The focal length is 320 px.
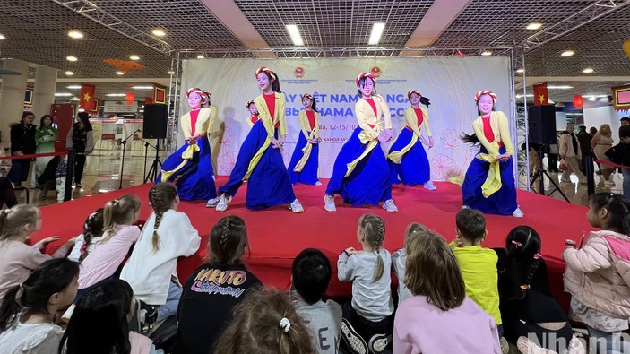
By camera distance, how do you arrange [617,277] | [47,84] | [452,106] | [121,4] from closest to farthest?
[617,277] → [121,4] → [452,106] → [47,84]

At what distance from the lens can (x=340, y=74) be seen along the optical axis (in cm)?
603

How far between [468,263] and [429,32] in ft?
16.5

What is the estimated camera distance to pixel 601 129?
700 cm

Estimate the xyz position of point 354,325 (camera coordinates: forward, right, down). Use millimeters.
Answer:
(1866, 229, 860)

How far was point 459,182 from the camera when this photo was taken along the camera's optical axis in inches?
194

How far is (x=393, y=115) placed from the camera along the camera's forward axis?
5.87 metres

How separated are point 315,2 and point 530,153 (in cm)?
658

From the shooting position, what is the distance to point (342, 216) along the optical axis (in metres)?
3.37

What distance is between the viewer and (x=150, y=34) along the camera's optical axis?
5758 mm

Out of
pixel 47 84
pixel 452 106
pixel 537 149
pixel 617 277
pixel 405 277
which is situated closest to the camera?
pixel 405 277

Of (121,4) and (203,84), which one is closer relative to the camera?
(121,4)

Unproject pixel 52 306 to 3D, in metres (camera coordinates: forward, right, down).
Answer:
(1.22, -0.99, 0.49)

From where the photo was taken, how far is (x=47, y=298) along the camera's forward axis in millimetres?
1187

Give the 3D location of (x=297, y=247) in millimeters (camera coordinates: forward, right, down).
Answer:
(2400, -126, 527)

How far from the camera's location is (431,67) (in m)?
5.86

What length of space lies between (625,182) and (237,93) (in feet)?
21.6

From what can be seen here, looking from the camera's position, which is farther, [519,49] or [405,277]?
[519,49]

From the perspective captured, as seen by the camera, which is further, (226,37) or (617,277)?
(226,37)

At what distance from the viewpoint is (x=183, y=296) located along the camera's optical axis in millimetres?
1316

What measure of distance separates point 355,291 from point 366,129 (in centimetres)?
221

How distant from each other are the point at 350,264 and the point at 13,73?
8395 mm

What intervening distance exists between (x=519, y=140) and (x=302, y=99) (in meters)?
3.82
